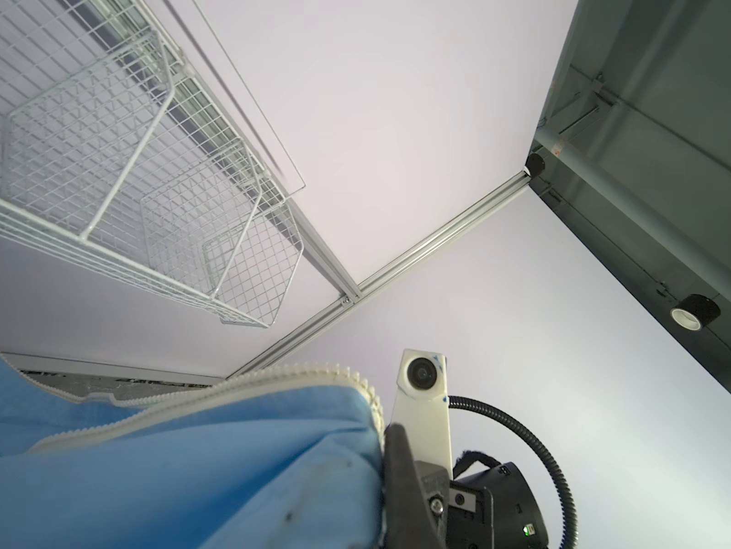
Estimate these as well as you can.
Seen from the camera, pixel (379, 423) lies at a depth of 83 mm.
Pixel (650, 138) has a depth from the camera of 2319 mm.
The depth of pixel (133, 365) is 575 mm.
